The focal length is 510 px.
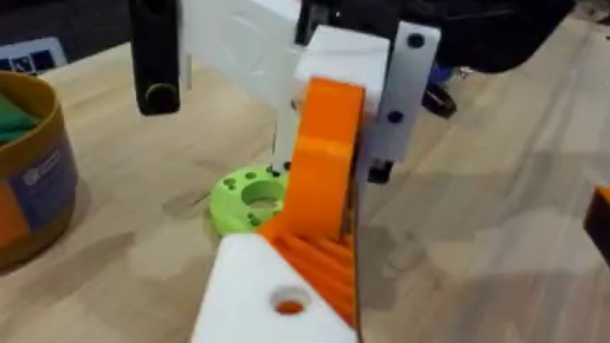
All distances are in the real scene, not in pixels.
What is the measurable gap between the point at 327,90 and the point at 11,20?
140.32 inches

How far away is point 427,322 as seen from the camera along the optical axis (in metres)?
0.340

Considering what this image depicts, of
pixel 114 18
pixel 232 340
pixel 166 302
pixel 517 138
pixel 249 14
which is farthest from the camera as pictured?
pixel 114 18

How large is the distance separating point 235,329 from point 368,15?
15.9 cm

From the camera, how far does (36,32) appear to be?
3020 millimetres

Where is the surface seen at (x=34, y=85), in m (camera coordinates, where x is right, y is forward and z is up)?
(-0.207, 0.414, 0.066)

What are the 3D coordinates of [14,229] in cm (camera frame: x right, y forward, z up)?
(-19.7, 36.6, -4.0)

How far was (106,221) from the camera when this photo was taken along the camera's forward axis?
425mm

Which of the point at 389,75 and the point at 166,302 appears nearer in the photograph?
the point at 389,75

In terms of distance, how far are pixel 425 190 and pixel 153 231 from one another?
23.6 centimetres

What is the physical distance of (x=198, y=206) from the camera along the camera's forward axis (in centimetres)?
43.9

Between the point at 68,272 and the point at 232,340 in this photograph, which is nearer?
the point at 232,340

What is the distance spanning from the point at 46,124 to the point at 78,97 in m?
0.251

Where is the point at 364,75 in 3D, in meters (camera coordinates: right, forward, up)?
(0.022, 0.183, 0.035)

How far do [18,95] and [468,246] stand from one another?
37.7 centimetres

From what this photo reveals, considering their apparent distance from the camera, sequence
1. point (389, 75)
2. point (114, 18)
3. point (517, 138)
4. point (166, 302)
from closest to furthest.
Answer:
point (389, 75)
point (166, 302)
point (517, 138)
point (114, 18)

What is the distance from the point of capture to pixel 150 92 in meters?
0.325

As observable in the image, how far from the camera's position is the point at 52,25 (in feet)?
10.181

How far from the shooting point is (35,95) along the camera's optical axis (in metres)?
0.417

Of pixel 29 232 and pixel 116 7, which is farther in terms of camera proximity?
pixel 116 7

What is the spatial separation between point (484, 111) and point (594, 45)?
1.078 feet

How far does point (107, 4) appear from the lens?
342.5cm

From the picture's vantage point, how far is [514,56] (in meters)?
0.304
